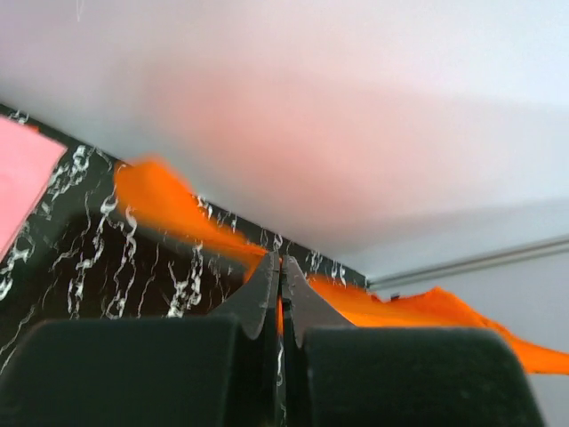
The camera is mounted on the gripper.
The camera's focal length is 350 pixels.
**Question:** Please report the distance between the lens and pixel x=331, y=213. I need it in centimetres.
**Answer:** 74.4 centimeters

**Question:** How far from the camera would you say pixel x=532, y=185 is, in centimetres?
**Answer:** 61.5 centimeters

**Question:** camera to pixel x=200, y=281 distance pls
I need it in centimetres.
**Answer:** 65.8 centimeters

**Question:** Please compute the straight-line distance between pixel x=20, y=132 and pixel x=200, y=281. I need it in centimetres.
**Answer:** 36.5 centimeters

